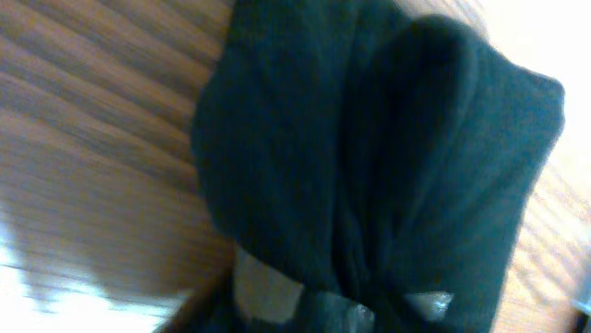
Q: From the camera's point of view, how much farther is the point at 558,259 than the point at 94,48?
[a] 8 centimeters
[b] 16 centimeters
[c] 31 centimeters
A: [b]
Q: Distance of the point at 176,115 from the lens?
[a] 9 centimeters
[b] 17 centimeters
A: [a]
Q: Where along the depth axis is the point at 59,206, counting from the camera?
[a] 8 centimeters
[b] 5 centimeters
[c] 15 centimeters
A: [a]
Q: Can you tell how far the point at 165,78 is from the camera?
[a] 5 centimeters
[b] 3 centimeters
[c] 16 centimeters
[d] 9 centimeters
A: [d]
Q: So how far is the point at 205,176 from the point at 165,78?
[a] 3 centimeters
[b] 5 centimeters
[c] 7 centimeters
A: [a]
